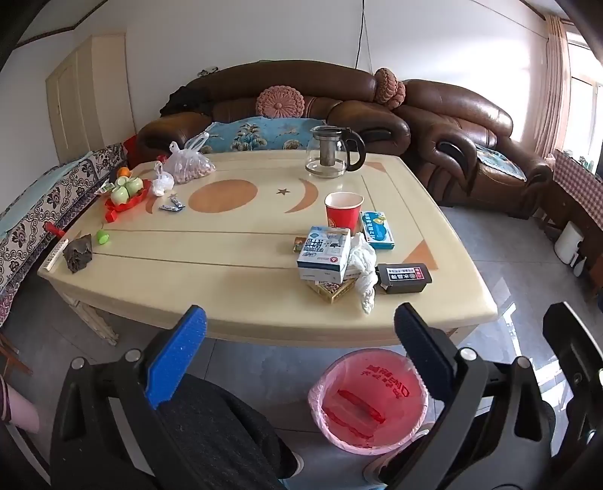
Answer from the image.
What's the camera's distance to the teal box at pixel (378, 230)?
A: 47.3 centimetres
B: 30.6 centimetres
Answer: A
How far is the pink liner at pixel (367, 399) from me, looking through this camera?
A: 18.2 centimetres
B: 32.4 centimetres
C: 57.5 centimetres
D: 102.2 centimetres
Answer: C
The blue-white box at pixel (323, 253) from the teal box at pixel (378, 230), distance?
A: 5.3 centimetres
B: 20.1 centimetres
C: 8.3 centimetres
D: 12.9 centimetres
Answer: B
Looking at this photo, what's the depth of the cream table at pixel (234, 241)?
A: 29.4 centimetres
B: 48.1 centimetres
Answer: B
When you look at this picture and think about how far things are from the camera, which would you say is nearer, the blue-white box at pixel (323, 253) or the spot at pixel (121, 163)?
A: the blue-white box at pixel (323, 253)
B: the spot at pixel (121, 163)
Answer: A
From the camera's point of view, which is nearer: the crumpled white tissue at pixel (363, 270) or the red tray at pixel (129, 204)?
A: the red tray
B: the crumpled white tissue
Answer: B
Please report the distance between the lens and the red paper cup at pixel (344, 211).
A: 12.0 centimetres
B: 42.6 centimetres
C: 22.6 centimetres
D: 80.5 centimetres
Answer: B
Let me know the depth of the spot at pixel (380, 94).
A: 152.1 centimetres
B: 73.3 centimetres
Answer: A
